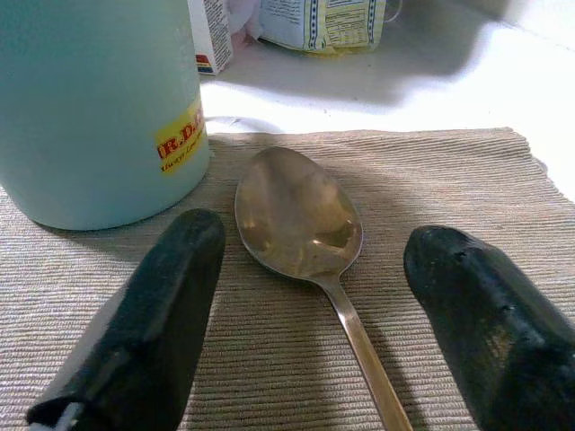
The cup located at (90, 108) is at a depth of 9.0 centimeters.
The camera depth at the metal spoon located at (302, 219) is 11.8 centimeters.
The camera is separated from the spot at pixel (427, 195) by 13.2 centimeters.
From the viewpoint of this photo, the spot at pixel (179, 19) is 9.9 centimeters away.
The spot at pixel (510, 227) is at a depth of 11.9 centimeters.
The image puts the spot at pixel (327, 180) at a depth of 13.3 centimeters.
